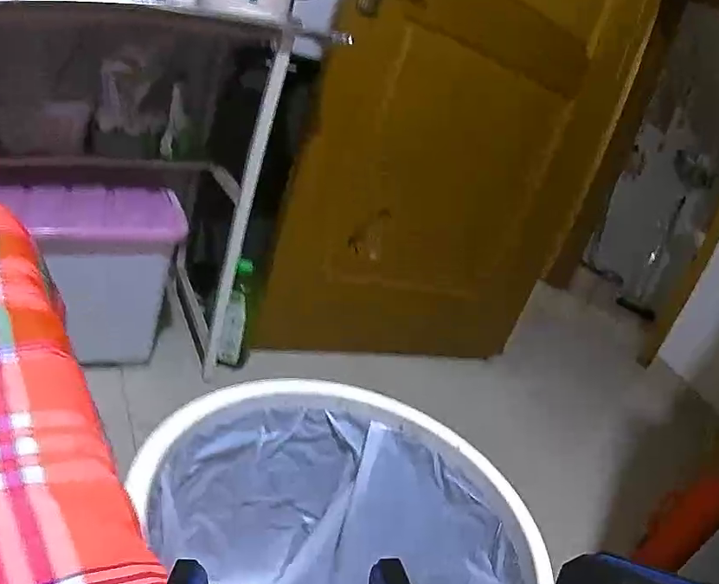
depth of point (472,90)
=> The depth is 1.135 m.
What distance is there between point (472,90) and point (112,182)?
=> Roughly 0.811 m in a straight line.
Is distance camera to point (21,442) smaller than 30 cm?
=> Yes.
